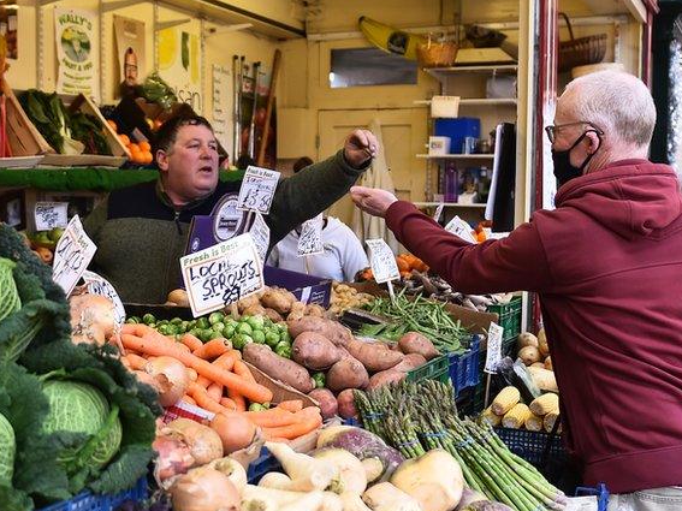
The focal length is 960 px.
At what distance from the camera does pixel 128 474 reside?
5.79 feet

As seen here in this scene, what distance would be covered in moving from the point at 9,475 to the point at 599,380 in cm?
168

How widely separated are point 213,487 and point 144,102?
6.90m

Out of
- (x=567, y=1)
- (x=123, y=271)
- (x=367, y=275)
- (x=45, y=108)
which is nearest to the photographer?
(x=123, y=271)

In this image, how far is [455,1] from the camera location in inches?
438

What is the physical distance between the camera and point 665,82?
971 centimetres

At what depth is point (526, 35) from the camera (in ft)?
16.2

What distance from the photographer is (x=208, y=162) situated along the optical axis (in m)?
4.25

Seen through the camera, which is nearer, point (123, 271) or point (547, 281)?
point (547, 281)

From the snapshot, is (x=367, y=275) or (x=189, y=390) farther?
(x=367, y=275)

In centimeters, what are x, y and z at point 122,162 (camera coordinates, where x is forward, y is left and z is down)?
(722, 165, -70)

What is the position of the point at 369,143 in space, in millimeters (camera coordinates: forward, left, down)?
(3958, -117, -457)

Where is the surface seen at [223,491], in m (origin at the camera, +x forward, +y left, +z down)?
(1.89, 0.23, 0.47)

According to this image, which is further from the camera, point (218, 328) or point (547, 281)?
point (218, 328)

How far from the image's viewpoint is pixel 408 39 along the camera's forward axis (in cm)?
1091

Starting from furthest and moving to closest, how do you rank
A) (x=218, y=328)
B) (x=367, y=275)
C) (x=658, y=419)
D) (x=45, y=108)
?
1. (x=45, y=108)
2. (x=367, y=275)
3. (x=218, y=328)
4. (x=658, y=419)

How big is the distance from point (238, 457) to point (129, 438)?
44 cm

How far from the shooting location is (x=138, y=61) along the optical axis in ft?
29.1

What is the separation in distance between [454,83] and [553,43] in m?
6.27

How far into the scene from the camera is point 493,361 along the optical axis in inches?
163

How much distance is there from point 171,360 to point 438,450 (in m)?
0.75

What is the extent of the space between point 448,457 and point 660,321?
68 centimetres

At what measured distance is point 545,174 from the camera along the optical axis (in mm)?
5016
